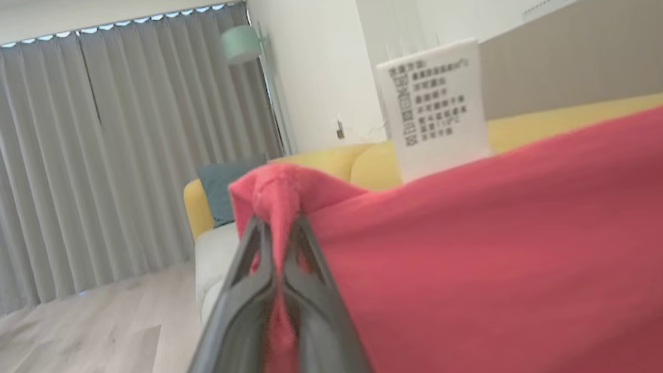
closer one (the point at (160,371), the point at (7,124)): the point at (160,371)
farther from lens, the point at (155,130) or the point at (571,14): the point at (155,130)
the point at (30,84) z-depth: 2.90 m
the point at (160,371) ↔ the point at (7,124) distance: 2.61 m
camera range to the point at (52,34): 2.92 m
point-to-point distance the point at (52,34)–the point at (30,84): 0.44 m
